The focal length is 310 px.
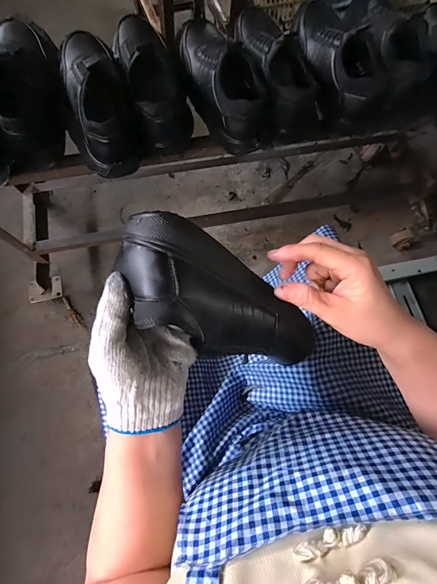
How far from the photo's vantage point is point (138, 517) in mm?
284

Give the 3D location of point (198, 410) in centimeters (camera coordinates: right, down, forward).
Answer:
(-3.3, 19.5, 50.9)

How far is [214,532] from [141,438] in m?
0.09

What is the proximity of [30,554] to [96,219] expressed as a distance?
1.24m

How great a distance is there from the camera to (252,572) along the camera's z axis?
0.20m

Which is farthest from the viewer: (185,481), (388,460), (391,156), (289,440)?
(391,156)

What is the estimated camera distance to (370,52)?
0.56 metres

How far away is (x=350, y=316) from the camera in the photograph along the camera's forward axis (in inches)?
10.61

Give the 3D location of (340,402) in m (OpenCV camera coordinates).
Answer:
(0.173, 0.157, 0.439)

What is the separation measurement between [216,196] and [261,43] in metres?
0.60

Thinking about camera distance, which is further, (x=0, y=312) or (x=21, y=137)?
(x=0, y=312)

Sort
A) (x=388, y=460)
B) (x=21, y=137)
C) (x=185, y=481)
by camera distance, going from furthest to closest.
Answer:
1. (x=21, y=137)
2. (x=185, y=481)
3. (x=388, y=460)

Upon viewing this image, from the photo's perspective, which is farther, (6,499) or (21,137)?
(6,499)

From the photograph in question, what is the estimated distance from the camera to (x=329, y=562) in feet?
0.63

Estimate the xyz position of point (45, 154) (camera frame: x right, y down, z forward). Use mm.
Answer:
(-284, -225, 507)

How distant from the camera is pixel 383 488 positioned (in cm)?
21.9

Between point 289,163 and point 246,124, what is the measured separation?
2.472ft

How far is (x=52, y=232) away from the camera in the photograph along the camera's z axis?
3.538 ft

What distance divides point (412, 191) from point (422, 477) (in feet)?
3.40

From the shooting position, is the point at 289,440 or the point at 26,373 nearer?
the point at 289,440

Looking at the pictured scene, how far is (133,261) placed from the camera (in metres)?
0.25

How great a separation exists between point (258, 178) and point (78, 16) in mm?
911

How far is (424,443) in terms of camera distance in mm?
262
